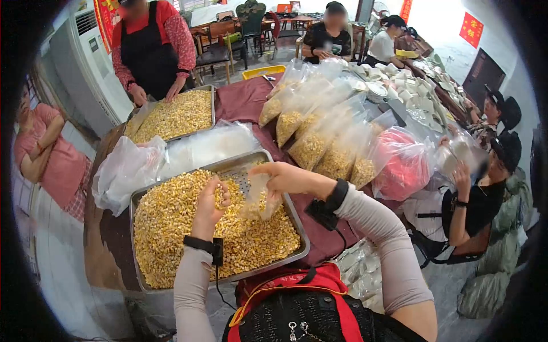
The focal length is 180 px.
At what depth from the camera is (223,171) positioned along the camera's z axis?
617 millimetres

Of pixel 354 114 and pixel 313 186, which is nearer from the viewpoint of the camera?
pixel 313 186

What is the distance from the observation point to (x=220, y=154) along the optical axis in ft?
2.048

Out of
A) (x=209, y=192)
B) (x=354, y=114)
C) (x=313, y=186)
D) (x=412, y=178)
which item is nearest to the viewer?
(x=313, y=186)

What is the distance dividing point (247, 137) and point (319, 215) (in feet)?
1.477

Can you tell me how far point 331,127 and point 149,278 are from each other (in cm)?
82.6

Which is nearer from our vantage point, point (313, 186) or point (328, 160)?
point (313, 186)

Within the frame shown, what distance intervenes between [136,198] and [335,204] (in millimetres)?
697

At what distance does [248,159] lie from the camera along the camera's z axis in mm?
625

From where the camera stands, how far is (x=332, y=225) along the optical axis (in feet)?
1.030

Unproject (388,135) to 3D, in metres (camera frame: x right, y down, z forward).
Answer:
(0.438, -0.129, 0.585)

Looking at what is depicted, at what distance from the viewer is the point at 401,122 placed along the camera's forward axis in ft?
2.145

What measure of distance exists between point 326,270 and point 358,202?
0.323m

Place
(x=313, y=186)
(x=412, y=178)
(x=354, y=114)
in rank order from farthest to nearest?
(x=354, y=114) → (x=412, y=178) → (x=313, y=186)

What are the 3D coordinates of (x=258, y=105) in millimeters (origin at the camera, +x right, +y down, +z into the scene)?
(-94, -299, 796)

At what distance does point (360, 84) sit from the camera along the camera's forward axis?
77.1 cm

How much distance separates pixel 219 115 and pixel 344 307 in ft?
2.770

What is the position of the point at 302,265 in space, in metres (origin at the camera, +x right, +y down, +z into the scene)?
(0.073, 0.295, 0.466)

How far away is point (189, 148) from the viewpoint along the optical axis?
629mm

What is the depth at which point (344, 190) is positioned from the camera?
0.944ft

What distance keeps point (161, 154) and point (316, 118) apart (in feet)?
2.084

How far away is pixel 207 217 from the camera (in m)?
0.351

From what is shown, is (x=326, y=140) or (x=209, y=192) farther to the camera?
(x=326, y=140)
